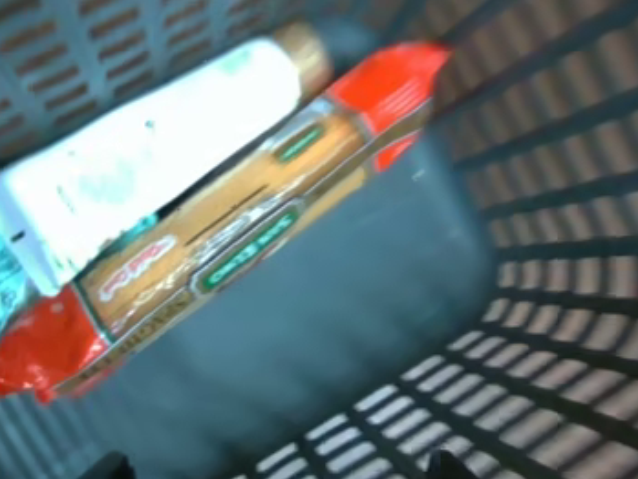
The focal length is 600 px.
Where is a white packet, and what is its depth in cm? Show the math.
Location: (138, 154)
Edges: (8, 241), (272, 38)
Apparent size = √((272 - 8)² + (241 - 38)²) = 333 px
True size ≈ 18.5 cm
Distance from the camera = focal length · true size / apparent size = 600 · 18.5 / 333 = 33.3 cm
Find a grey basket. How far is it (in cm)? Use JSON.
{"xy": [631, 220], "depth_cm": 27.7}
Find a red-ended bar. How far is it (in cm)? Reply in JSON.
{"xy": [211, 245], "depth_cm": 31.4}
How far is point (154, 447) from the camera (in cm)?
37.6
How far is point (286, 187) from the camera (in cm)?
31.9
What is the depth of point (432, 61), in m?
0.332
